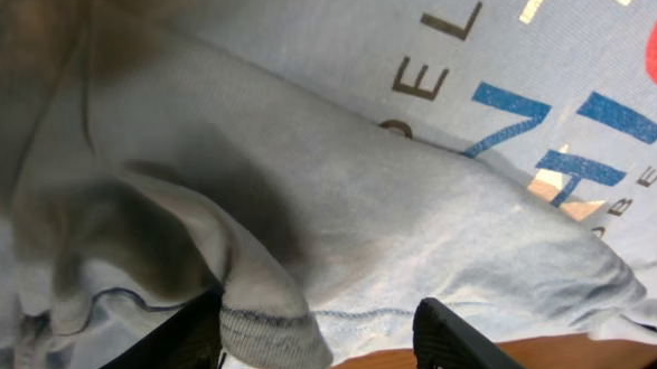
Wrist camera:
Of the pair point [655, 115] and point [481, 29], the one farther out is point [655, 115].
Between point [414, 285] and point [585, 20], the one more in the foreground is point [585, 20].
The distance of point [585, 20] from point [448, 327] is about 3.4 inches.
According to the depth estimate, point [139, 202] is 3.2 inches from the camera.
